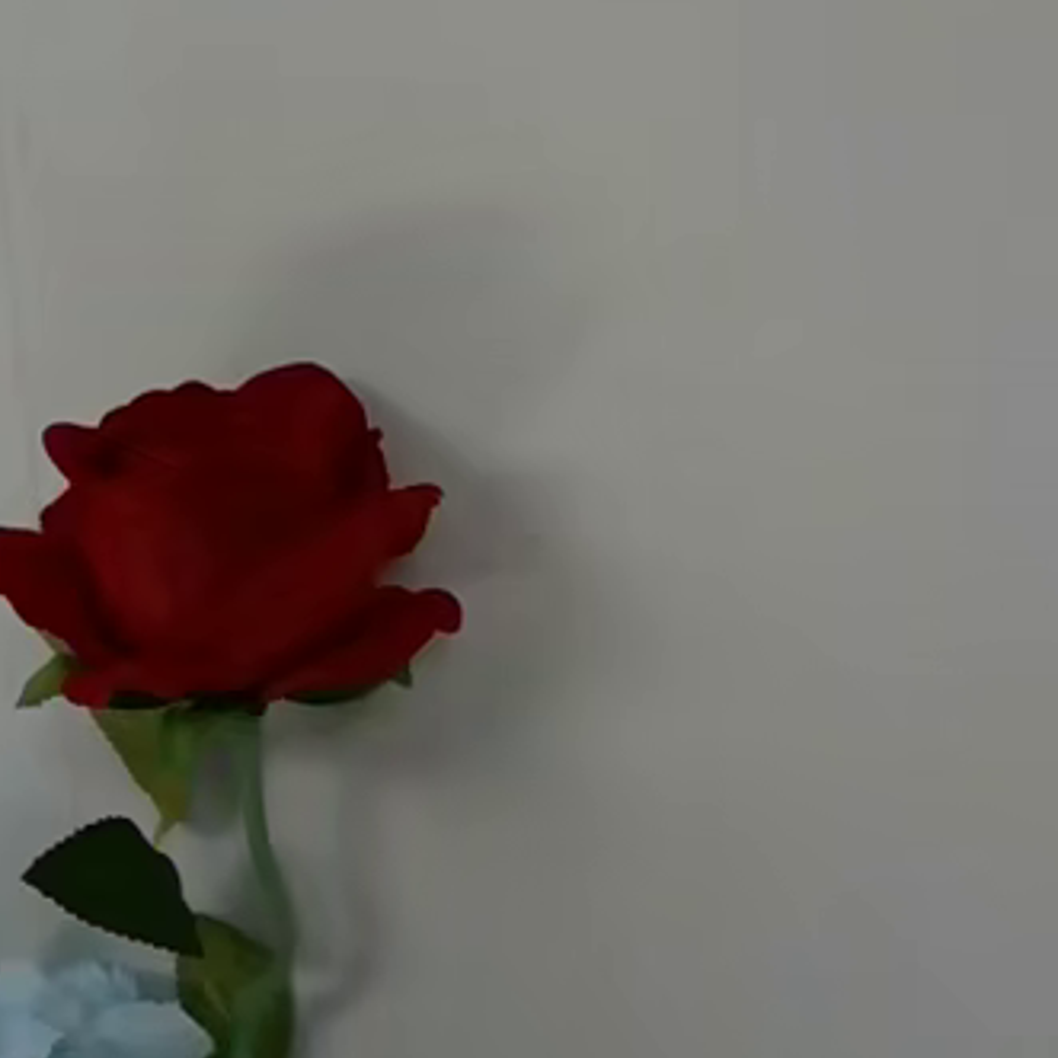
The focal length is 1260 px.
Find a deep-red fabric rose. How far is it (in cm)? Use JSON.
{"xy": [273, 535], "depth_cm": 23.1}
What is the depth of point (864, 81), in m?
0.24
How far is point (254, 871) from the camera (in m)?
0.31
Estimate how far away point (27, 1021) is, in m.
0.28
